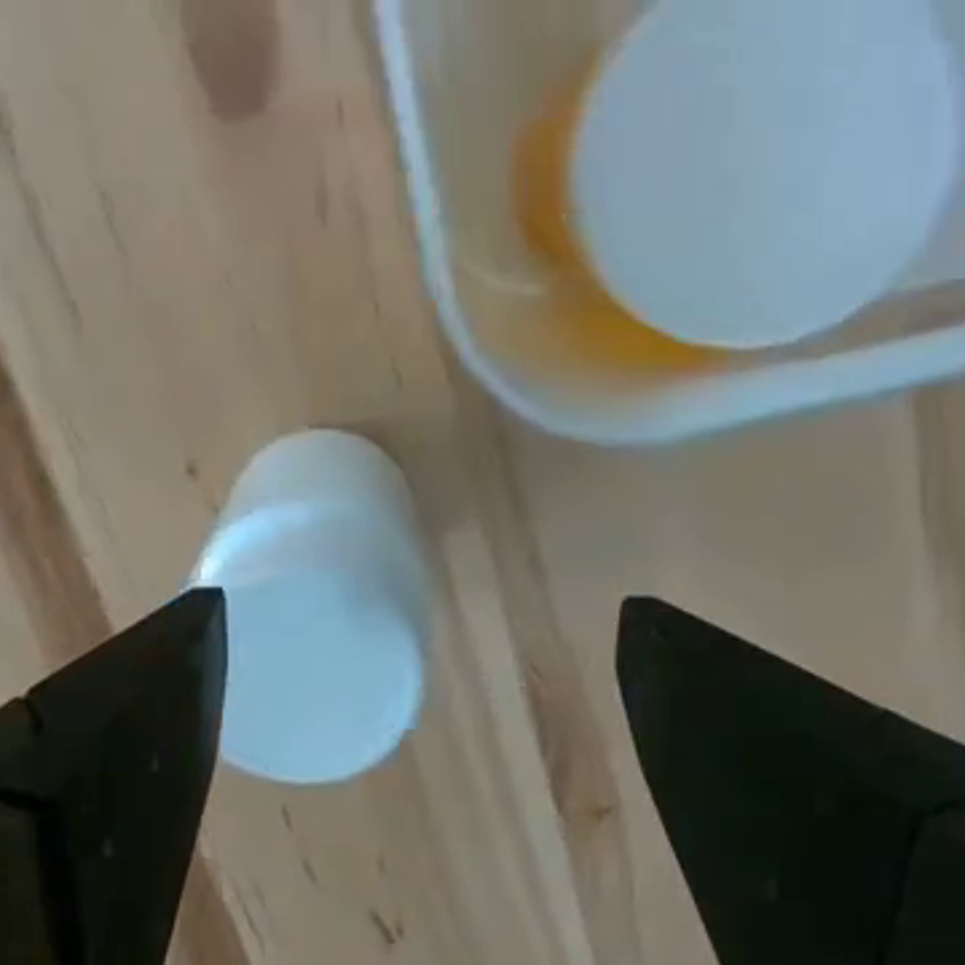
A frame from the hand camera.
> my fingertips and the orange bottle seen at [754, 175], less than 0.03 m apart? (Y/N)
N
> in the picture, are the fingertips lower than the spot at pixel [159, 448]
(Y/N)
Y
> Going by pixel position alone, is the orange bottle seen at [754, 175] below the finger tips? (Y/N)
N
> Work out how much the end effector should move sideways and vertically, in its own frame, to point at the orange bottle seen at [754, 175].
0.038 m right, then 0.055 m up
